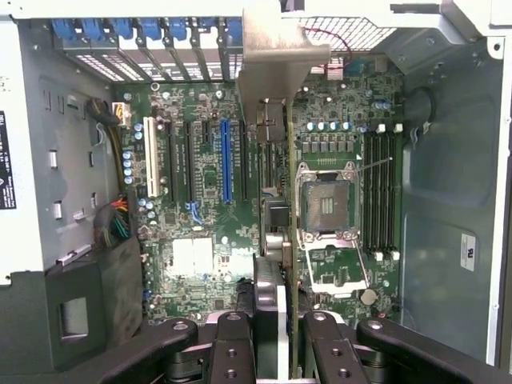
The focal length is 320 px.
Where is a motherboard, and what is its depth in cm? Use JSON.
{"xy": [192, 240], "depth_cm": 36.2}
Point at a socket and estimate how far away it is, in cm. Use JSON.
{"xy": [328, 205], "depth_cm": 36.8}
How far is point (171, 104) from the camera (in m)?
0.348
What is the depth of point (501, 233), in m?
0.229
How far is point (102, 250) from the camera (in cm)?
28.0
